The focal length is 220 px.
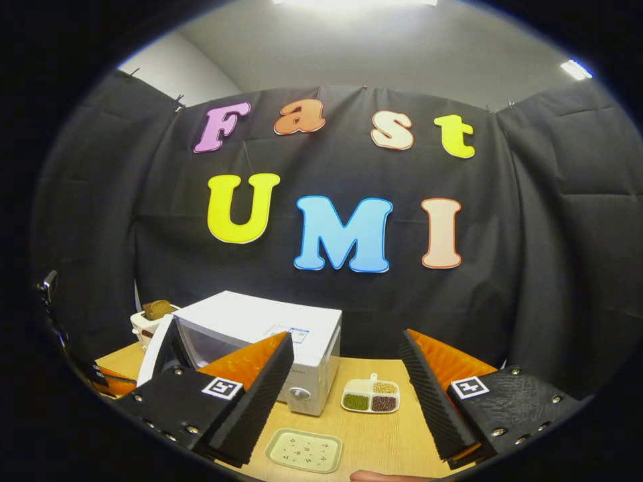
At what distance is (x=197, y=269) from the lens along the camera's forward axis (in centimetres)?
81.5

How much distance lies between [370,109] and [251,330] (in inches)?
38.64

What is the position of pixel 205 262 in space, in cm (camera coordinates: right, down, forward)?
(-49.0, 9.9, 80.8)

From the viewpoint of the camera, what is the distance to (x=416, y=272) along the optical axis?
68.2 centimetres

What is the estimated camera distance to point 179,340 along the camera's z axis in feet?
1.402

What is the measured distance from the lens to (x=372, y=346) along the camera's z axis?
0.698 metres

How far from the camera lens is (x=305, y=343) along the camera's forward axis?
37.4 cm

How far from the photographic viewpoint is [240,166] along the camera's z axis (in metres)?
0.801

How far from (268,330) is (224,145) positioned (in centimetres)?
87.8

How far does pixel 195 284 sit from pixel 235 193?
0.480 m

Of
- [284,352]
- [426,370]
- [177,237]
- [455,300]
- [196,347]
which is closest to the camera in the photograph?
[426,370]

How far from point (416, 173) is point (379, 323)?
2.080 ft

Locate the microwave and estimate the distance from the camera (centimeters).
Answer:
[266,328], 42.5 centimeters

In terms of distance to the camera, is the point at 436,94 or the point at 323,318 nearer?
the point at 323,318

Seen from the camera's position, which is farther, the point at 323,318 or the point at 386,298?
the point at 386,298

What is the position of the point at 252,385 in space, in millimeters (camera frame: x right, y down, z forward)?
(-35, 75, 75)

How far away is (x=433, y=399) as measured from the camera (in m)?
0.060

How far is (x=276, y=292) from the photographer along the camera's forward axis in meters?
0.762
